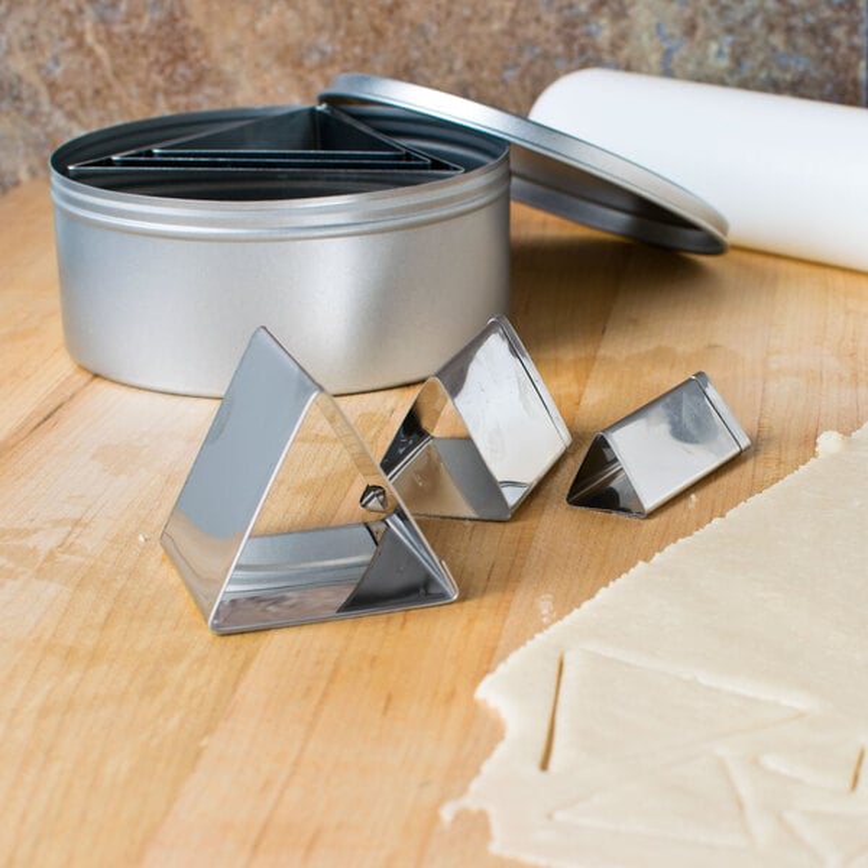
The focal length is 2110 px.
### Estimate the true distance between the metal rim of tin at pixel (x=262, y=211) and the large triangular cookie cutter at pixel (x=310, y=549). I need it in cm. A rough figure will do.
10

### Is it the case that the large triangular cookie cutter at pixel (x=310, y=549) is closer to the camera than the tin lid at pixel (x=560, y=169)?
yes

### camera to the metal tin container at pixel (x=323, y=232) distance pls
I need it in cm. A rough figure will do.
55

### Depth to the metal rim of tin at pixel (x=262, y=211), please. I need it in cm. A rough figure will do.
55

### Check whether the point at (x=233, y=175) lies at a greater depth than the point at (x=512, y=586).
yes

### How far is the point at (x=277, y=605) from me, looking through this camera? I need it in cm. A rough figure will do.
48

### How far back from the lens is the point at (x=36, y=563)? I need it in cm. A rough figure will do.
50

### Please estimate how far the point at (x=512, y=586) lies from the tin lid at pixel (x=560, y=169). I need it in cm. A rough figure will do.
22

